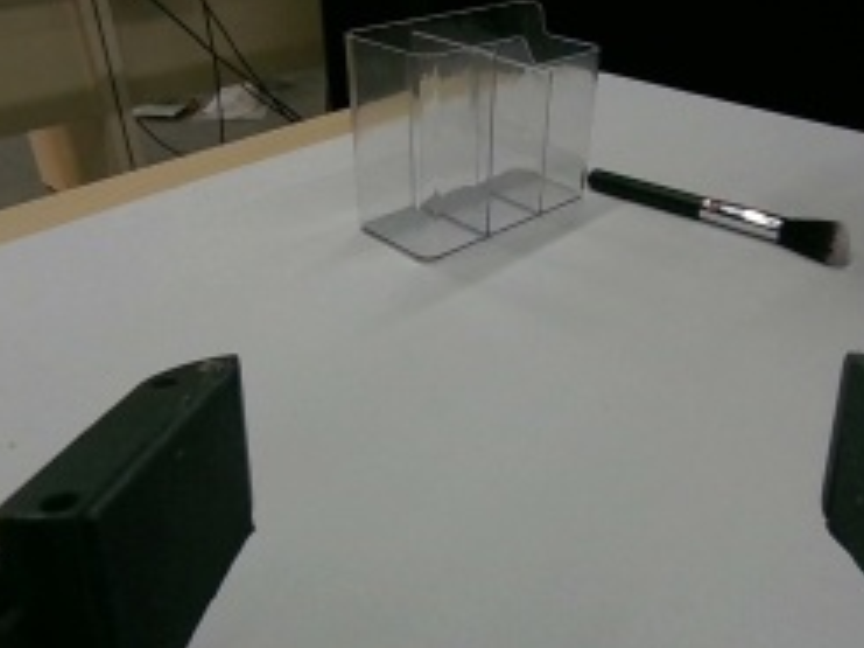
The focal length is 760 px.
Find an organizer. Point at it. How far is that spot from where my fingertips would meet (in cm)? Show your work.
Where the fingertips would meet: at (543, 393), depth ≈ 11.4 cm
Organizer: at (470, 85), depth ≈ 34.5 cm
Forward = object depth - fingertip depth = 34.5 - 11.4 = 23.1 cm
Right of the fingertips ≈ -1.3 cm
Down from the fingertips ≈ -12.4 cm
Distance = √(forward² + right² + down²) = √(23.1² + (-1.3)² + (-12.4)²) = 26.2 cm
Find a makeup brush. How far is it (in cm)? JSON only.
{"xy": [806, 236], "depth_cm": 40.0}
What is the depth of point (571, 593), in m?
0.22
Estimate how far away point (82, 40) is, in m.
1.52
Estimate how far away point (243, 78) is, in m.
1.75
